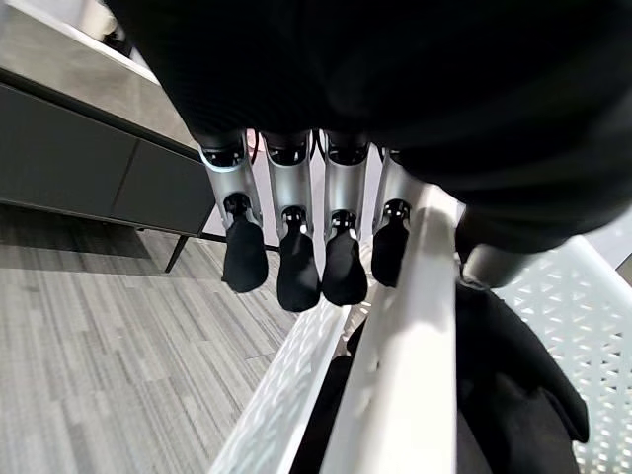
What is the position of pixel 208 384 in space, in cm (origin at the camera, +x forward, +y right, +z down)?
(91.4, -33.6, 38.2)

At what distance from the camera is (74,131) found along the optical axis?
779mm

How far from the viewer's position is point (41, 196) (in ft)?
2.668

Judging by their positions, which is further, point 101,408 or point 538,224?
point 101,408

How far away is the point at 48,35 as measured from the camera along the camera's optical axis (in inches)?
25.71

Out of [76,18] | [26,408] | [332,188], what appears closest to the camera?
[332,188]

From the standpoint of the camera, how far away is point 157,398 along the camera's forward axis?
0.800 metres

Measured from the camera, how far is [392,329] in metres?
0.076

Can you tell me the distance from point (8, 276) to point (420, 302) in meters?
1.214

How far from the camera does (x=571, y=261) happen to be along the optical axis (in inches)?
6.69

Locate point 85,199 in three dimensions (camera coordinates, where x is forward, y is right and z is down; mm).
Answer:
(882, -675, -157)

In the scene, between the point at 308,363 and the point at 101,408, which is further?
the point at 101,408

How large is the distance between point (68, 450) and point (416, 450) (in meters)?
0.841

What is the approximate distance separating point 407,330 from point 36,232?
1420 mm

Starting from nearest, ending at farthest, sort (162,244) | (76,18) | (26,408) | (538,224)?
(538,224) < (26,408) < (76,18) < (162,244)

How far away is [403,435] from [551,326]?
0.193m

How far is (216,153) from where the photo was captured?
103 mm

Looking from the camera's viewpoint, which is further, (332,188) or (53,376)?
(53,376)

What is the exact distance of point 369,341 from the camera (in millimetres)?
91

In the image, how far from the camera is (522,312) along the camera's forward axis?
21.1 centimetres

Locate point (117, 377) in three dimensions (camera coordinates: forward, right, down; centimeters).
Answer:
(79.4, -52.7, 31.4)

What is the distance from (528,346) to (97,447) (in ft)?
2.724

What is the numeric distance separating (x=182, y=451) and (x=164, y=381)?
201 mm
